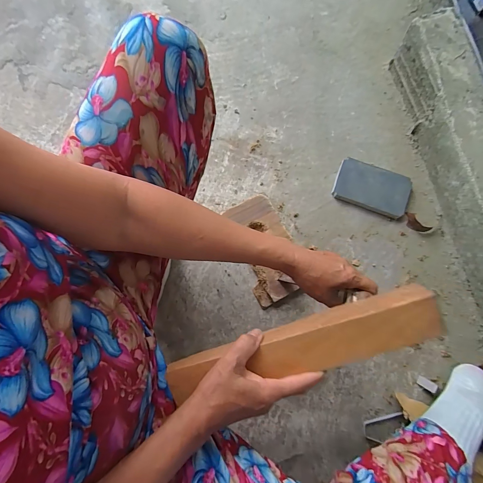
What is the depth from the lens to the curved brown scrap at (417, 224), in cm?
64.8
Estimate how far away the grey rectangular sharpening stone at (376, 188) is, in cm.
65.9
